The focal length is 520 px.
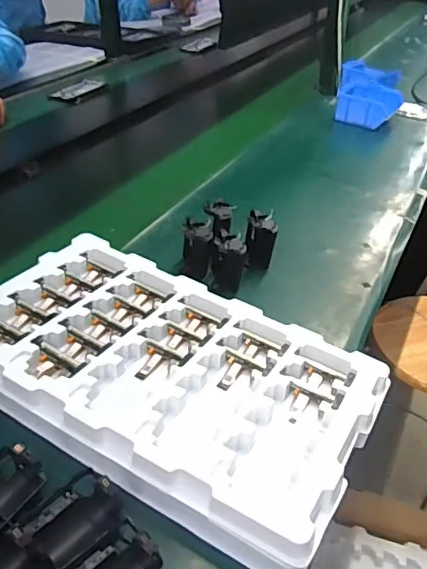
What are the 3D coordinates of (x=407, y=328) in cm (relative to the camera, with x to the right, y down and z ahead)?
(41.8, 9.5, 109.5)

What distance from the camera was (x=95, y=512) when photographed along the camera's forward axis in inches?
16.93

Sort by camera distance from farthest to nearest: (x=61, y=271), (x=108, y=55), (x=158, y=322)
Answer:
(x=108, y=55)
(x=61, y=271)
(x=158, y=322)

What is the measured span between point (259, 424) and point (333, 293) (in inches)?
11.61

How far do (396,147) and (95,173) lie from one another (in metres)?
0.882

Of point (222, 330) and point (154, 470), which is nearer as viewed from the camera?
point (154, 470)

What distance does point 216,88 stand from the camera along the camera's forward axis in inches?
68.08

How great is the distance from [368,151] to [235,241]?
731 millimetres

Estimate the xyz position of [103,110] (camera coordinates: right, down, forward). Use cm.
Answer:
(-33.2, -52.6, 157.6)

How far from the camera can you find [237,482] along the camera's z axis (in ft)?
1.402

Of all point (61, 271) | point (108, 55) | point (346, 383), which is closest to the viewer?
point (346, 383)

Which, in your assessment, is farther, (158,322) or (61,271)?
(61,271)

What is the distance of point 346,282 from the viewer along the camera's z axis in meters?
0.748

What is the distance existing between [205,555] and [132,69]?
1.503 m

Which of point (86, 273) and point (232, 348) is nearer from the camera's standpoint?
point (232, 348)

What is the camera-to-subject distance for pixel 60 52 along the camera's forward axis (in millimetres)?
1568

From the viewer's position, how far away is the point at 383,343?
3.465 ft

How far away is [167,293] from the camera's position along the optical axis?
627mm

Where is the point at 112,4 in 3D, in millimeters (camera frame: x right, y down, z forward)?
(-282, -786, 1466)

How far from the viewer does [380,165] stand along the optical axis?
1.250 m

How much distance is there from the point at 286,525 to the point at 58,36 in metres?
1.724

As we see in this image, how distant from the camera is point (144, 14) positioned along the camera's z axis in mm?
2045

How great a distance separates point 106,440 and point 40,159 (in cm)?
71.4
